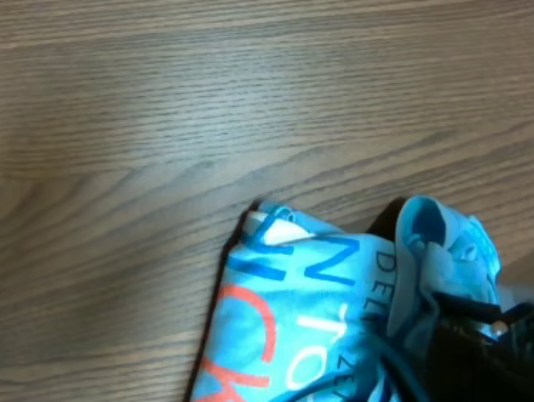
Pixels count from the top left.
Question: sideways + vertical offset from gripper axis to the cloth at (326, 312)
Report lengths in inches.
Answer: right 3.0 inches, down 5.4 inches

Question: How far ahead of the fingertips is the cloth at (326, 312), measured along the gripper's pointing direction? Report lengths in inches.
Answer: ~6.0 inches

